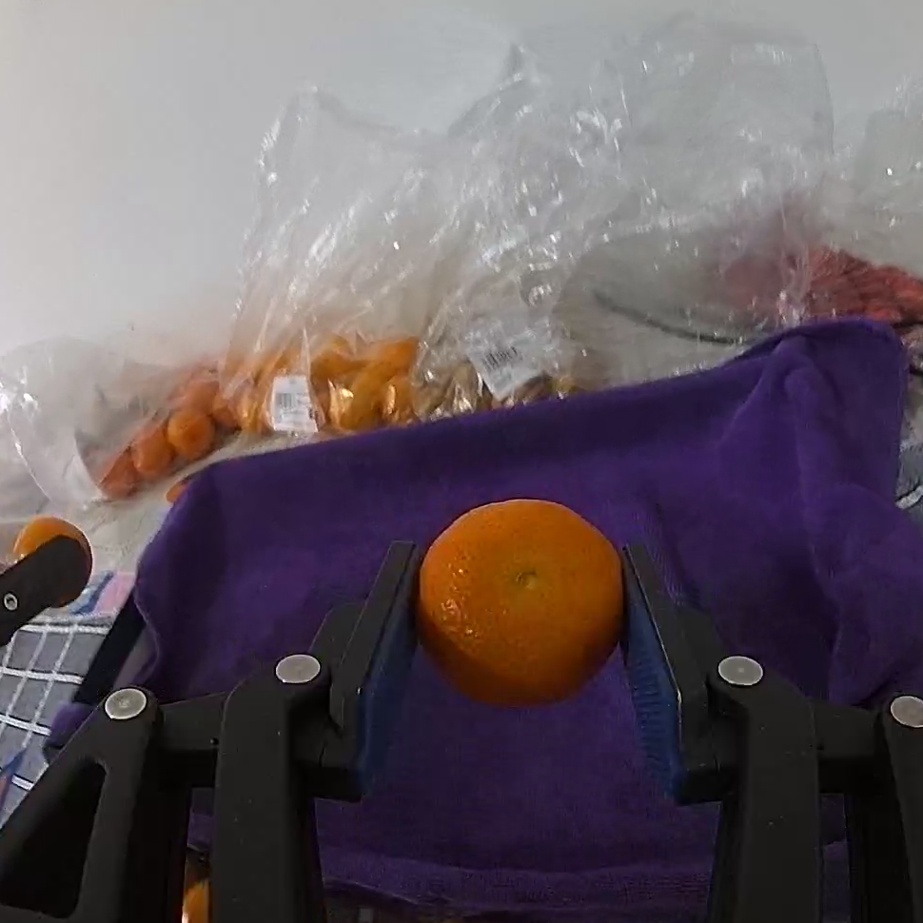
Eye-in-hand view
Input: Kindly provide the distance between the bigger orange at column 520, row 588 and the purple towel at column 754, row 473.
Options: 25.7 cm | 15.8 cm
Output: 15.8 cm
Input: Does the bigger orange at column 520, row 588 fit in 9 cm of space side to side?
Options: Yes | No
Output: Yes
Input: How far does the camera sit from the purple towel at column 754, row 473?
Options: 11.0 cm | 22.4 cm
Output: 22.4 cm
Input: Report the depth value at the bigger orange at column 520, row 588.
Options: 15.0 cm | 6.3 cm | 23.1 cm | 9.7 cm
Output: 9.7 cm
